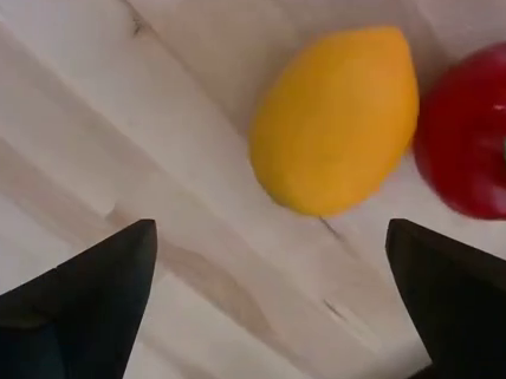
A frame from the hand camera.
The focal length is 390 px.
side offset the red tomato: Right 7.7 cm
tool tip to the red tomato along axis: 3.9 cm
